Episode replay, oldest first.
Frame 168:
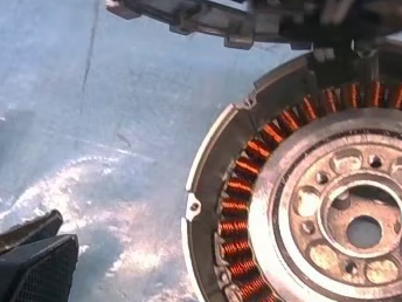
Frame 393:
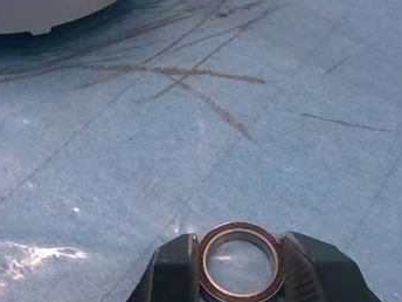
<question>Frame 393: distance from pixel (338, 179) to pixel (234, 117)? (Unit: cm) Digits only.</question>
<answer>3.4</answer>
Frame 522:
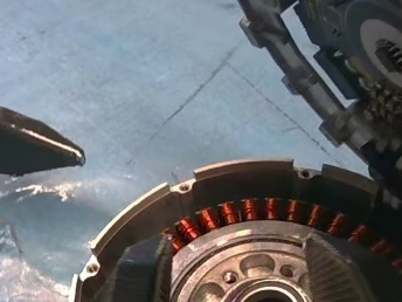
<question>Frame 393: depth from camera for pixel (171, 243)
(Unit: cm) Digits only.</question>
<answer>9.1</answer>
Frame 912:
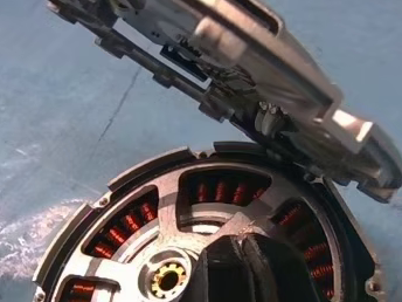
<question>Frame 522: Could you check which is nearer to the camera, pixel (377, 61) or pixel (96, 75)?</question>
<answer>pixel (377, 61)</answer>
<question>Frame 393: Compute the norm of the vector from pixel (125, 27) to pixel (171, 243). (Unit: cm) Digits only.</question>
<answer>9.0</answer>
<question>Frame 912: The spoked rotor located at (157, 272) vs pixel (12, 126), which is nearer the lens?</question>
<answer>spoked rotor located at (157, 272)</answer>
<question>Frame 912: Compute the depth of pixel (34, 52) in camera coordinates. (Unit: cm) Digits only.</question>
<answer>30.1</answer>
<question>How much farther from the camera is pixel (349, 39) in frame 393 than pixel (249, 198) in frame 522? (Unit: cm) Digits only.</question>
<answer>2.6</answer>
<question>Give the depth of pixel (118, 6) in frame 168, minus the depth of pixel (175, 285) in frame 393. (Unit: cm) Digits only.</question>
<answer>3.6</answer>
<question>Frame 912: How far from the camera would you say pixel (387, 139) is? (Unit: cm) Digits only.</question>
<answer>7.8</answer>
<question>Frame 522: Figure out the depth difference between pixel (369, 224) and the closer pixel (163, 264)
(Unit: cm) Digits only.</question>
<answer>4.8</answer>
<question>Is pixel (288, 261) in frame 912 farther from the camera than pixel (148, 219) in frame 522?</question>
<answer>No</answer>
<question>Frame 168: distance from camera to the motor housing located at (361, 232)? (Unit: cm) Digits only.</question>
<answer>13.4</answer>
